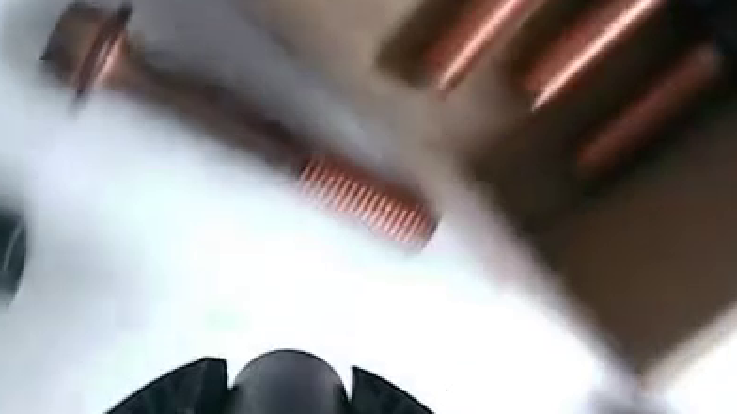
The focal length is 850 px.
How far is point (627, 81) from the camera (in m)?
0.168
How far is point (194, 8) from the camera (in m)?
0.155
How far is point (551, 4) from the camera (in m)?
0.162
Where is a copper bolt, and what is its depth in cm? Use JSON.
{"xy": [89, 55], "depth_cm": 14.6}
